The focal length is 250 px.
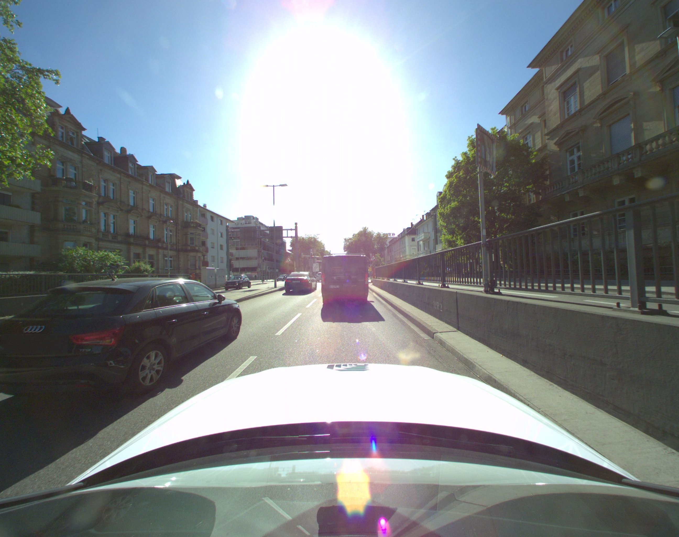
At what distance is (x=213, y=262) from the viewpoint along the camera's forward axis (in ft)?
173

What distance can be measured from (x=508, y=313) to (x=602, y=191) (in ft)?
57.5

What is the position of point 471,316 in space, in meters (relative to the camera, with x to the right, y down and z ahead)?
(2.43, 0.93, 4.85)

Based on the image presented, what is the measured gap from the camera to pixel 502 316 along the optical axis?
152 inches

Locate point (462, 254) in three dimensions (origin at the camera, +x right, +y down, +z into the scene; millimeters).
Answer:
(2740, -272, 5871)

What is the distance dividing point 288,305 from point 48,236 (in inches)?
1094

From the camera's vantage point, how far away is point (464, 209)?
20934mm

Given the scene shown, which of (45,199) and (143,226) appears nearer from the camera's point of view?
(45,199)

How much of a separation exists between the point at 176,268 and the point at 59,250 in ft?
58.2

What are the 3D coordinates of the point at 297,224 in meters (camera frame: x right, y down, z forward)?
(-5.77, -5.09, 31.22)

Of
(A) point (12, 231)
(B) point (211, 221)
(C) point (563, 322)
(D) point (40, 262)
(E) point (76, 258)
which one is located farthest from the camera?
(B) point (211, 221)

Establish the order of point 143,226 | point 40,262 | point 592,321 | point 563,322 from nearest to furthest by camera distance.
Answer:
point 592,321 → point 563,322 → point 40,262 → point 143,226

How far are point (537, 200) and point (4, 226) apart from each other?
145ft

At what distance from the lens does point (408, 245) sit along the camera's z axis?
7133cm

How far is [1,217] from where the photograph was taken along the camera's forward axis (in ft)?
63.5

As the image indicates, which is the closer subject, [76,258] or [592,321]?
[592,321]

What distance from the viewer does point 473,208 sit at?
2169cm

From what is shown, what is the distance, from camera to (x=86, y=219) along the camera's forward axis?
97.7 ft

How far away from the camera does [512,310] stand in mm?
3616

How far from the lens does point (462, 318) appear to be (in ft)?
17.2

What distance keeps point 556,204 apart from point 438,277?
16.4m

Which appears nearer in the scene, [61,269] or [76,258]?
[61,269]

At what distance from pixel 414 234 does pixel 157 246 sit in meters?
58.1
